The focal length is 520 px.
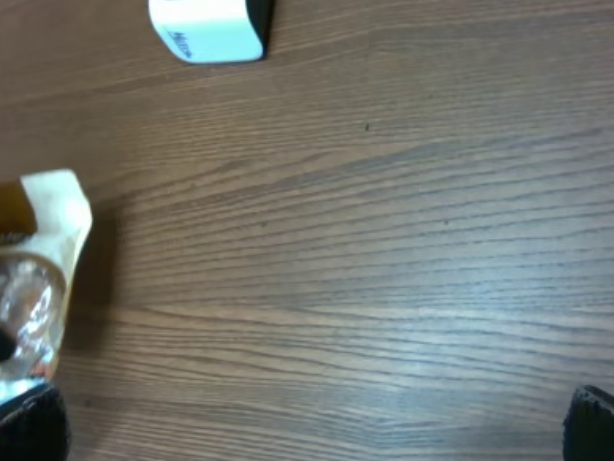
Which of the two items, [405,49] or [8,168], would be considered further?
[8,168]

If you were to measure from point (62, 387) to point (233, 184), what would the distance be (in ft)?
0.74

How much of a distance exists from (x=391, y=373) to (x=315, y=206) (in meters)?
0.13

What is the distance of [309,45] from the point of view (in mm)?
433

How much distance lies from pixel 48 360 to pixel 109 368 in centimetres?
7.3

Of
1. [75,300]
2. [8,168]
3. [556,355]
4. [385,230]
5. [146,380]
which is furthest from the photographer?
[8,168]

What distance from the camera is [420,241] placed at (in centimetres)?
36.2

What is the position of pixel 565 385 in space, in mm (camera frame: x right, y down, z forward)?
(158, 95, 312)

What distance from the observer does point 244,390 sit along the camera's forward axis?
0.38 m

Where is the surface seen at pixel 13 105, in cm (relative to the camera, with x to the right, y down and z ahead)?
(-31.0, -13.2, 54.1)

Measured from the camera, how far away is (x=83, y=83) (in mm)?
514

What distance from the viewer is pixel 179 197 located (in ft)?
1.45

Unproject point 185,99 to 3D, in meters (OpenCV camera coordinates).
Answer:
(-0.109, -0.119, 0.465)

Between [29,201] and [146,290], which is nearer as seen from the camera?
[29,201]

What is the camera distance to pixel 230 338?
394 mm

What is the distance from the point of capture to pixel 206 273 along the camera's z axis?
16.33 inches

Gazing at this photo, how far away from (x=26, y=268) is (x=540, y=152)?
0.37 metres

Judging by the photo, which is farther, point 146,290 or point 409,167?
point 146,290

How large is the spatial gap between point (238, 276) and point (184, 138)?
0.14 meters

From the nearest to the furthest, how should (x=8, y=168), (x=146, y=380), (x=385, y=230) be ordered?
1. (x=385, y=230)
2. (x=146, y=380)
3. (x=8, y=168)

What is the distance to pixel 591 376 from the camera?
1.011ft

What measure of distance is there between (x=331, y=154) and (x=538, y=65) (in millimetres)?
163

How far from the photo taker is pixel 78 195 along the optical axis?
0.38m
